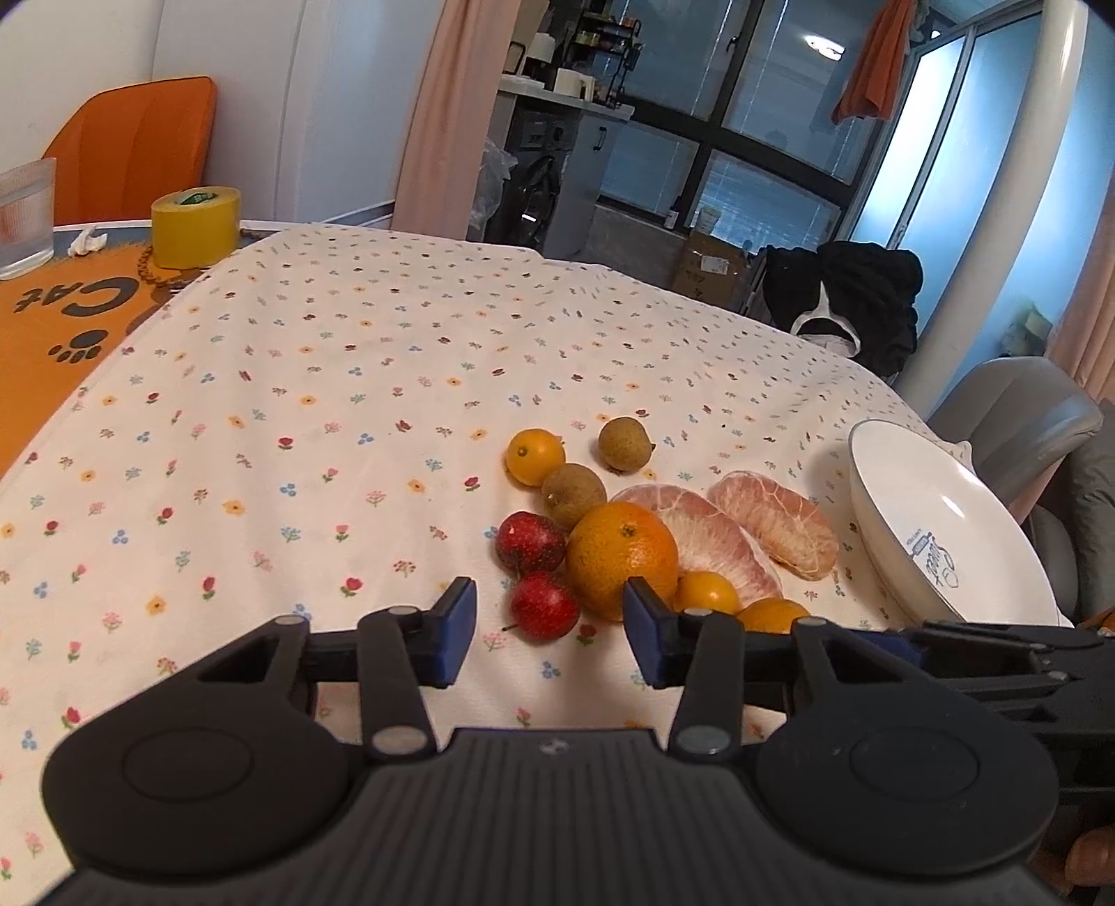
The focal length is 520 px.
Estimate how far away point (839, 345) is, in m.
1.08
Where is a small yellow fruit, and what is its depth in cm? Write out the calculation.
Pixel: (532, 454)
Edges: (511, 475), (554, 435)
Span in the image = sqrt((554 - 511)^2 + (475 - 435)^2) = 59 px
True span ≈ 2.5 cm
Depth = focal length * true span / span in the image = 520 * 2.5 / 59 = 22.0 cm
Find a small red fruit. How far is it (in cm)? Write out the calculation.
Pixel: (528, 539)
Edges: (495, 543), (564, 543)
Span in the image = 564 - 495 = 69 px
True span ≈ 2.4 cm
Depth = focal length * true span / span in the image = 520 * 2.4 / 69 = 18.1 cm
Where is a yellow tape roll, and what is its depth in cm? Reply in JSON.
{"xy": [195, 224], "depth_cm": 29.5}
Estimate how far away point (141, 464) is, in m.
0.17
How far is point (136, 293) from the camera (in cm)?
27.0
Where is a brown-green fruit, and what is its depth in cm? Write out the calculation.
Pixel: (625, 448)
Edges: (610, 421), (637, 469)
Span in the image = sqrt((637 - 610)^2 + (469 - 421)^2) = 55 px
True span ≈ 2.7 cm
Depth = focal length * true span / span in the image = 520 * 2.7 / 55 = 25.5 cm
